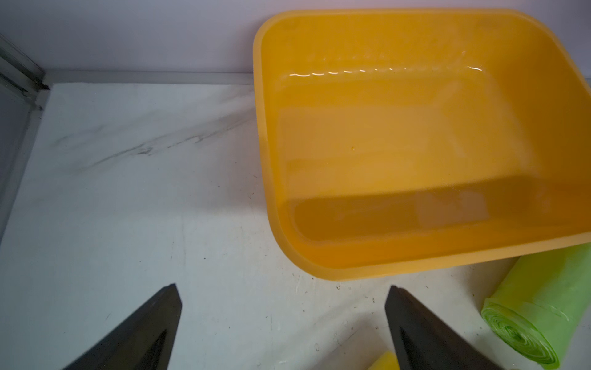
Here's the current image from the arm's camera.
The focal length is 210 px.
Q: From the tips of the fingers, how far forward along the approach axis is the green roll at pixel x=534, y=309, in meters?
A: approx. 0.048 meters
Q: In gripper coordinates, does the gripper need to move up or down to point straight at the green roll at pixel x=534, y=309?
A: down
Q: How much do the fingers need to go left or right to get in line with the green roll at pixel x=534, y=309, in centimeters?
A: right 20.6 centimeters
